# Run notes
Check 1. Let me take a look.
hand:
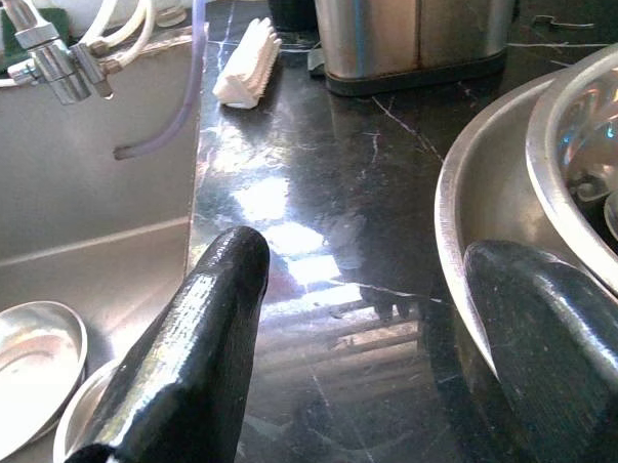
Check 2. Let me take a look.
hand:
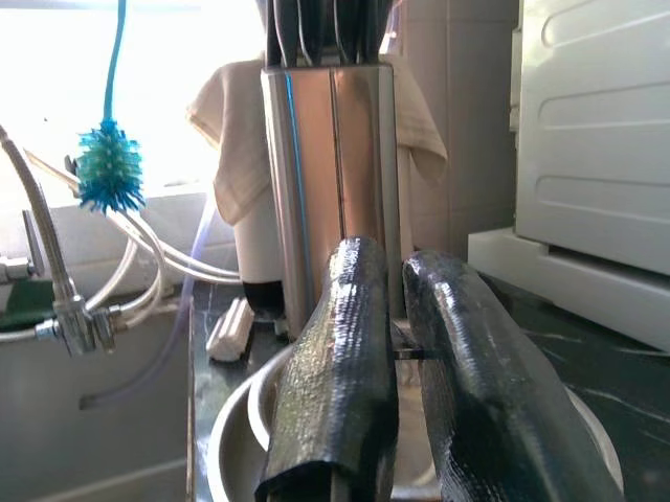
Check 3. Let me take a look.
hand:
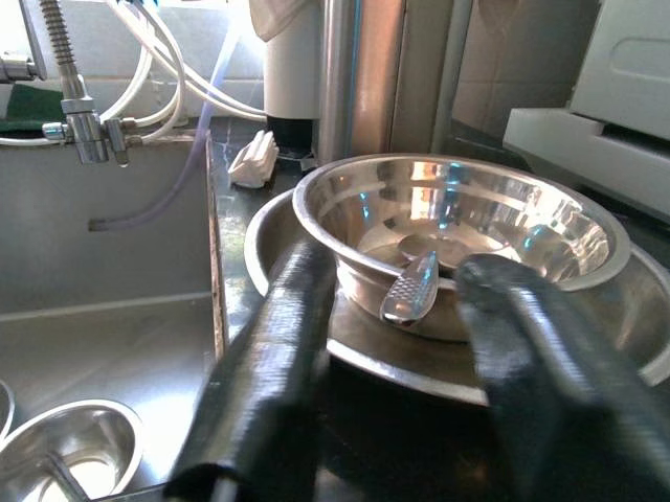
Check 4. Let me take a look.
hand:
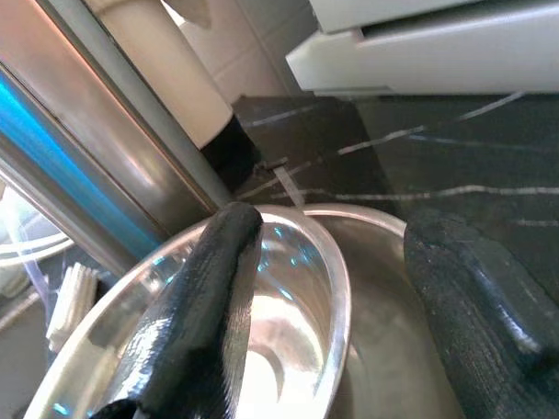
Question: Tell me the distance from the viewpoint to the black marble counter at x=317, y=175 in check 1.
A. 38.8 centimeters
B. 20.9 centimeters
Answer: B

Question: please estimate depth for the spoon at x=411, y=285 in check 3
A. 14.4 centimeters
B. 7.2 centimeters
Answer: A

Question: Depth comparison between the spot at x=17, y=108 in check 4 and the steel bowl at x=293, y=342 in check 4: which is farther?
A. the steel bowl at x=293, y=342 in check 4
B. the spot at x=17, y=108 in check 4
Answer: B

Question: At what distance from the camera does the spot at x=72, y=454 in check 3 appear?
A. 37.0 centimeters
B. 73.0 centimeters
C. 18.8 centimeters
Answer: A

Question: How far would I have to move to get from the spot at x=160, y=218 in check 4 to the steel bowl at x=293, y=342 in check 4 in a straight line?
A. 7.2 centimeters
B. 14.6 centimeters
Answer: B

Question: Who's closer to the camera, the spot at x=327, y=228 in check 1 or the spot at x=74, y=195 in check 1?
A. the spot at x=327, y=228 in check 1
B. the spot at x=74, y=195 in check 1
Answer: A

